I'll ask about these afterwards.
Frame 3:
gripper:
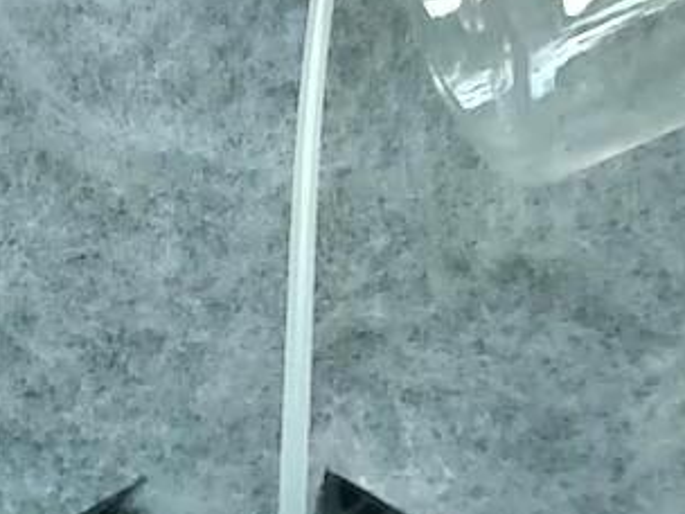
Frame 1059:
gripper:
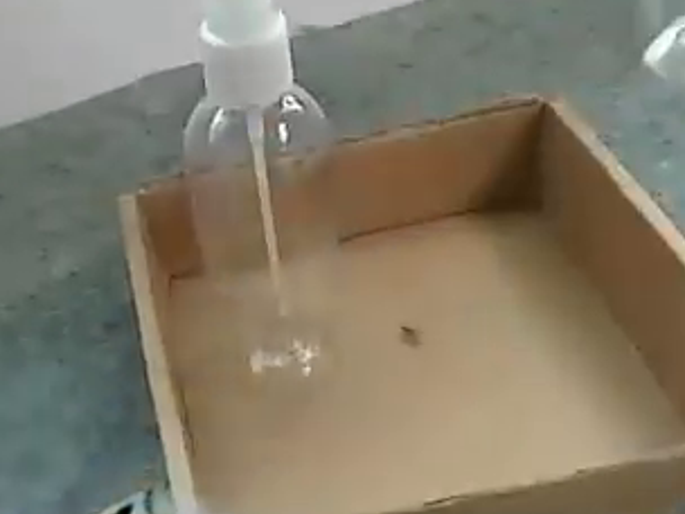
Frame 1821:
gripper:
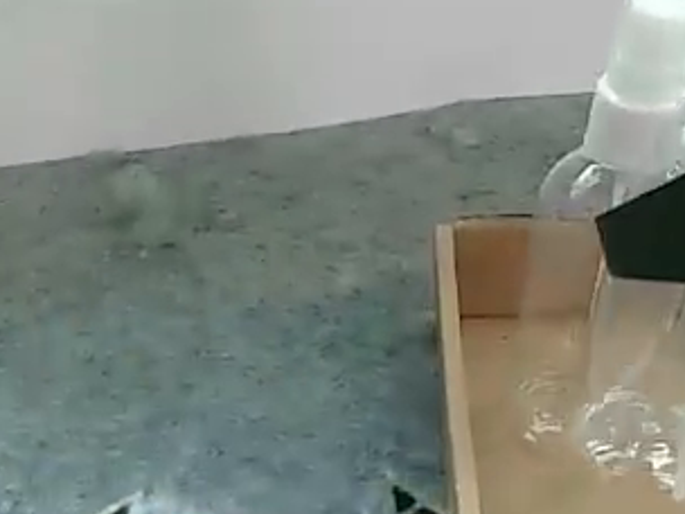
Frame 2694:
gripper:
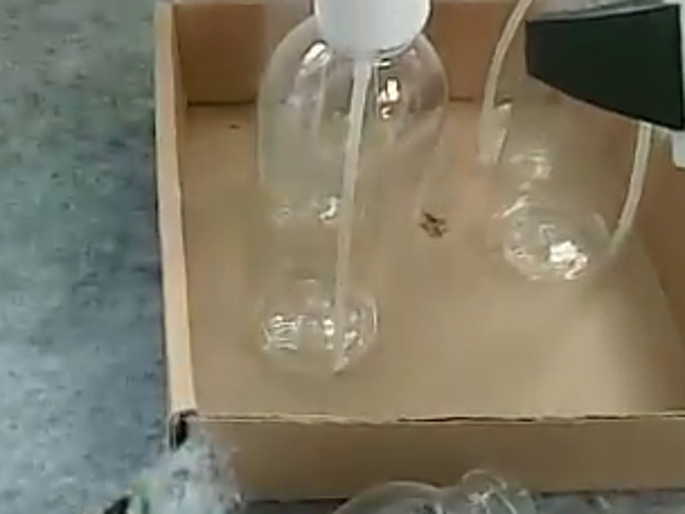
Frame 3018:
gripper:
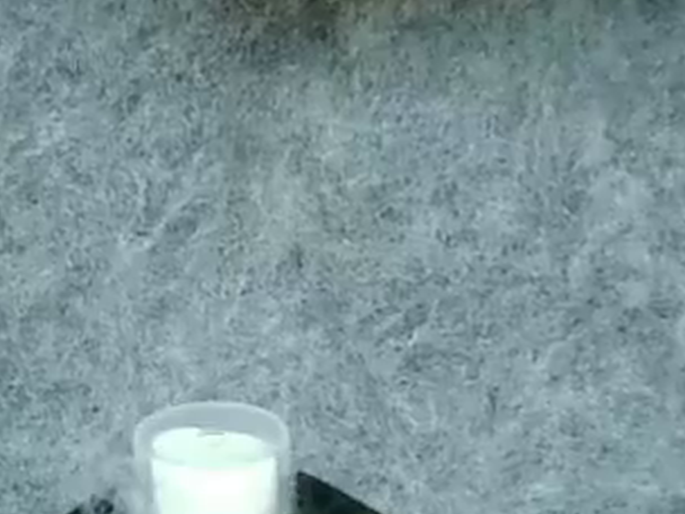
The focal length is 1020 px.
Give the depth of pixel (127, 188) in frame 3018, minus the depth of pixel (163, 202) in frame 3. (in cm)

4.1 cm.

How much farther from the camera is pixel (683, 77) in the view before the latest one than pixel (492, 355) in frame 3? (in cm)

5.0 cm.

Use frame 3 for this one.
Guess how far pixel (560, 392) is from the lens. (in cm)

13.4 cm.

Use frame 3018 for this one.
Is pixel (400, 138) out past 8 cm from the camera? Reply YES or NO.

YES.

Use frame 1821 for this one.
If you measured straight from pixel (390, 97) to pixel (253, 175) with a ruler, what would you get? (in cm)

7.5 cm.

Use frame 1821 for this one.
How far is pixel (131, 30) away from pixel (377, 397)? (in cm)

19.9 cm.

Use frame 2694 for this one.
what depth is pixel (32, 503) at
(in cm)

24.3 cm.

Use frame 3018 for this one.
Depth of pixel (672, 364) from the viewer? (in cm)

18.1 cm.

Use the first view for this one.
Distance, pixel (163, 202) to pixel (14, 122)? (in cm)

2.3 cm.

